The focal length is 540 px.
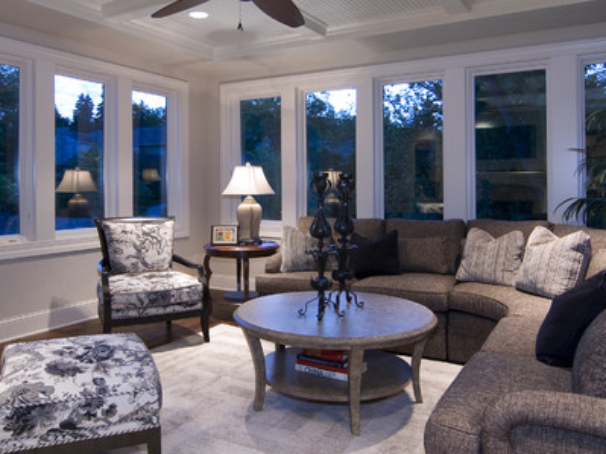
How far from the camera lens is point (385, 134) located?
530 cm

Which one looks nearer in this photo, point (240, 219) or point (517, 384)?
point (517, 384)

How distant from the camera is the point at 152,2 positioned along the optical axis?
3835 millimetres

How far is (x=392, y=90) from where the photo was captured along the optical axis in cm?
525

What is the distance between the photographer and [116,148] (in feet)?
17.3

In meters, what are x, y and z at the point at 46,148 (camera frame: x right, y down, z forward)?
(-2.18, -0.68, 4.59)

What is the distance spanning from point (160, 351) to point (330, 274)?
143cm

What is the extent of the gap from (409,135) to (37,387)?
4004 mm

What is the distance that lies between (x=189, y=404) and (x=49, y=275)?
2.33 meters

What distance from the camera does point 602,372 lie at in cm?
158

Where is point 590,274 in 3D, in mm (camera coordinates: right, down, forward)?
(1746, 283, 3271)

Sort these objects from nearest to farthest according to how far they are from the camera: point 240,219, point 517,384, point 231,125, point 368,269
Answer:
point 517,384, point 368,269, point 240,219, point 231,125

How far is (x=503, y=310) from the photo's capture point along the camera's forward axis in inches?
131

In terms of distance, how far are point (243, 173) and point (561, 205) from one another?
276cm

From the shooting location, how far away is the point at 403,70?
5.06 meters

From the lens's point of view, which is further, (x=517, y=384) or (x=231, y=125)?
(x=231, y=125)

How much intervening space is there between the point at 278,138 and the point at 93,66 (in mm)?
2022

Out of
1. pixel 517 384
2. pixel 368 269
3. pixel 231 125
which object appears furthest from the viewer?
pixel 231 125

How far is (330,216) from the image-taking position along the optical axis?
5.69 metres

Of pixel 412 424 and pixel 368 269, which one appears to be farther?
pixel 368 269

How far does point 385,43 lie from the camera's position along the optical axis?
475 cm

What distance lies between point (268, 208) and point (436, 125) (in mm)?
2128

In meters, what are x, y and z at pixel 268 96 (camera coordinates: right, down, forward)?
(-0.39, -1.46, 5.96)
